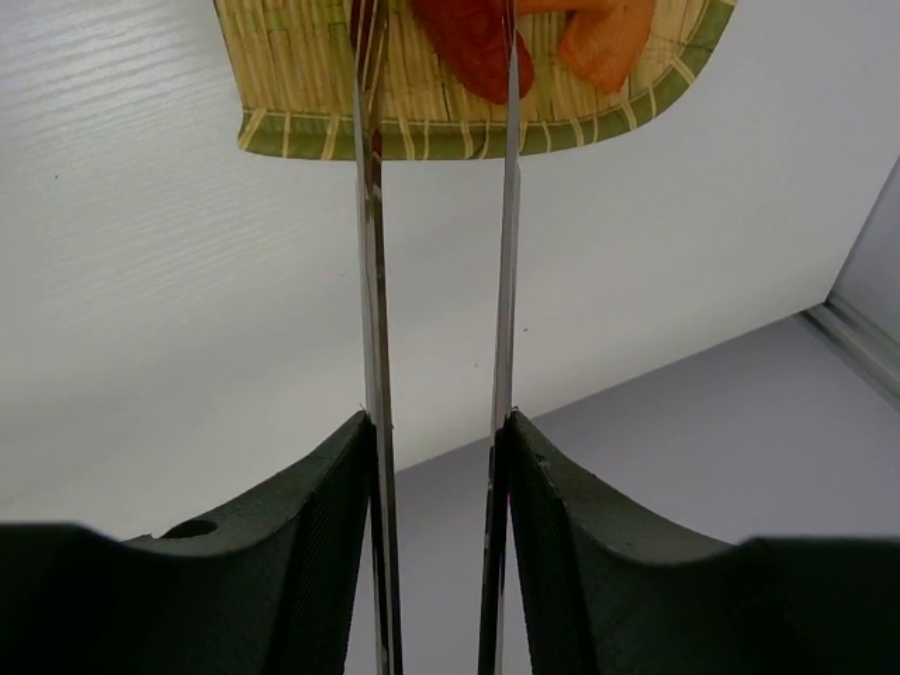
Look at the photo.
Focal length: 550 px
Q: Quick check: fingertips to the woven tray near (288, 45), along the approach axis, how far? (in mm) A rough figure will do.
A: Around 126 millimeters
Q: For alignment with the woven tray, is a left correction of the hand required? Return a boolean.
A: True
